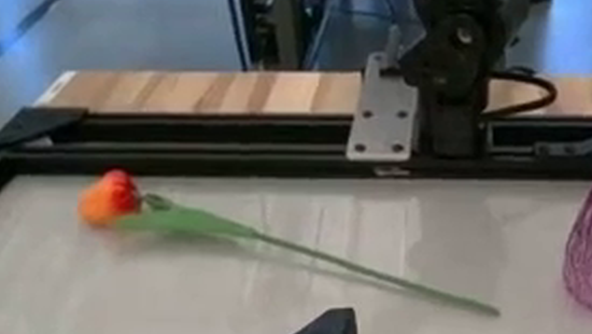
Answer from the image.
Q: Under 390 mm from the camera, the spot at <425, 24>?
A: Nope
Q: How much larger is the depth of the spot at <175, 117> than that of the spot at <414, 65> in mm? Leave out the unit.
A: 125
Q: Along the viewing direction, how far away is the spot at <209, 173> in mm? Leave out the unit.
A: 586
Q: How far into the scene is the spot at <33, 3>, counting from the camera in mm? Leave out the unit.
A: 3405
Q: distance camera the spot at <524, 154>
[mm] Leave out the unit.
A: 544
